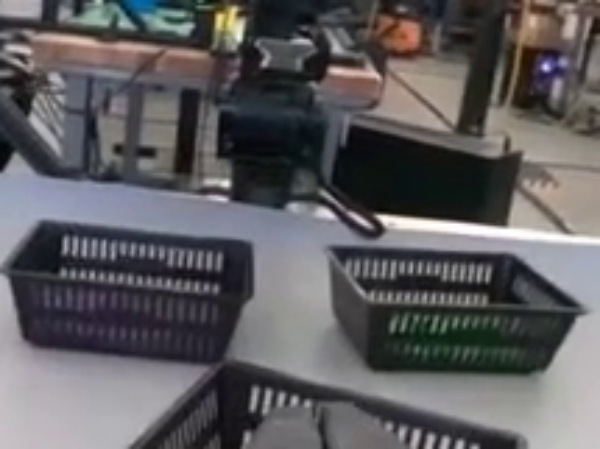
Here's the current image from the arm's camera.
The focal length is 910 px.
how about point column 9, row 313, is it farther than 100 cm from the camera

no

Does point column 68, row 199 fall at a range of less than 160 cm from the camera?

yes

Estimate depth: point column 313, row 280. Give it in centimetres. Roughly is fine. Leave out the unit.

71

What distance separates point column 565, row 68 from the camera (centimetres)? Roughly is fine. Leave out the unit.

427

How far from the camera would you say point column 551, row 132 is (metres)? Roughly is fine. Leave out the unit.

4.72

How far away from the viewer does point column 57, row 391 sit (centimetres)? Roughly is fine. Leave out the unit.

50

